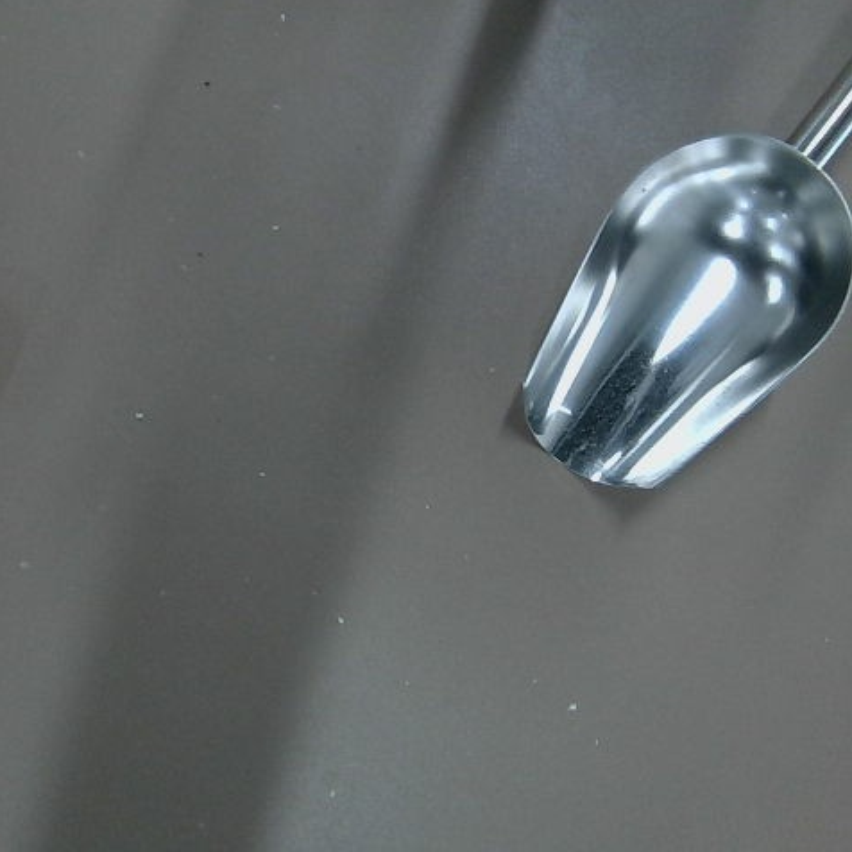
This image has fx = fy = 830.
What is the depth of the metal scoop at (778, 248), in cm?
31.7
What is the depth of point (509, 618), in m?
0.342
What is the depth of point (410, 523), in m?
0.342
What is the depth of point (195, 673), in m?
0.332
